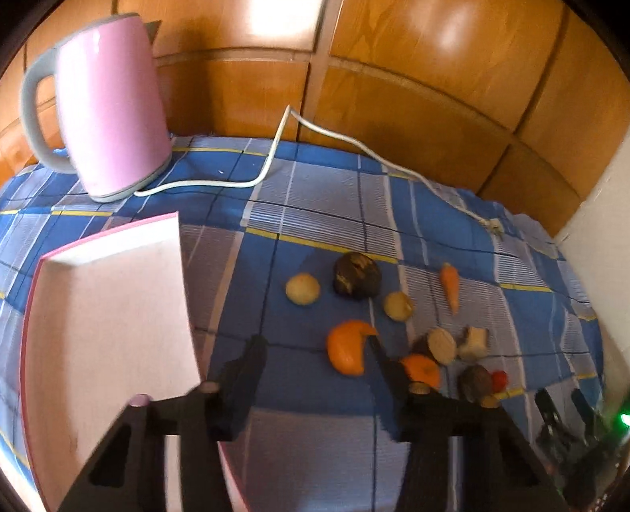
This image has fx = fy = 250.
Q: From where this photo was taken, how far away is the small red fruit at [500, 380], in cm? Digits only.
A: 16.7
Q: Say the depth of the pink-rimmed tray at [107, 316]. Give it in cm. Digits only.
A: 15.0
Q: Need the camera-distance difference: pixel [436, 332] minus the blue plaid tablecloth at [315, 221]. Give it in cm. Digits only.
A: -8.4
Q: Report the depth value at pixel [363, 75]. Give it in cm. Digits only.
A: 29.8
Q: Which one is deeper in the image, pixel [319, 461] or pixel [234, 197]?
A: pixel [234, 197]
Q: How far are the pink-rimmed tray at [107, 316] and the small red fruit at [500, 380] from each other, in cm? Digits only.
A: 37.0
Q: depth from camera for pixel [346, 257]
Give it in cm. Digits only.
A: 22.0
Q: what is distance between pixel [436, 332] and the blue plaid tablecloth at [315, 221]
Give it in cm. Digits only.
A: 16.8
